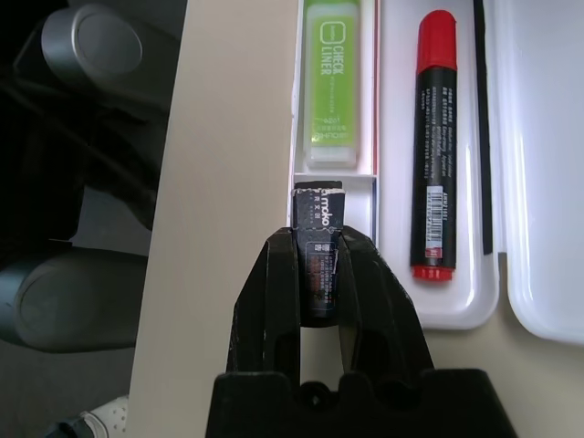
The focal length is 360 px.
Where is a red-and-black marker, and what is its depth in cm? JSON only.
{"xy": [432, 257], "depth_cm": 14.4}
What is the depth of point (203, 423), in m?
0.16
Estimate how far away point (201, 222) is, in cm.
17.2
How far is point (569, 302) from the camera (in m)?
0.12
